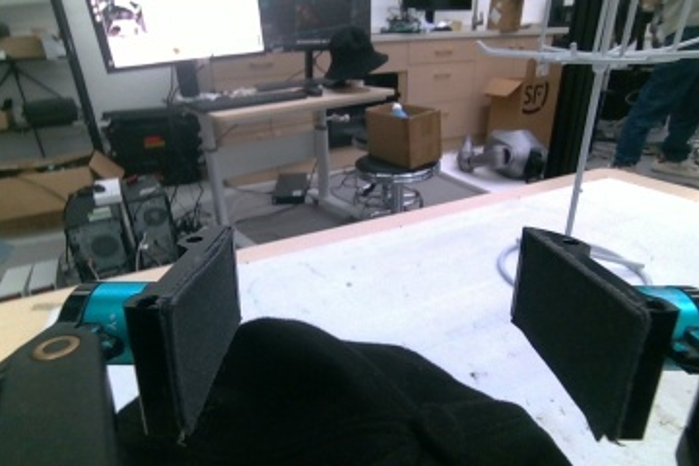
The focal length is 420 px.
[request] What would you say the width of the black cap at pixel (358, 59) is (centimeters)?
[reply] 22.6 centimeters
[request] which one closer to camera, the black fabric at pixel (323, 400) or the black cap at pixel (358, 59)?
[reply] the black fabric
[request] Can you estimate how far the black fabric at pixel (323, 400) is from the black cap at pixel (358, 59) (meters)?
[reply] 1.675 meters
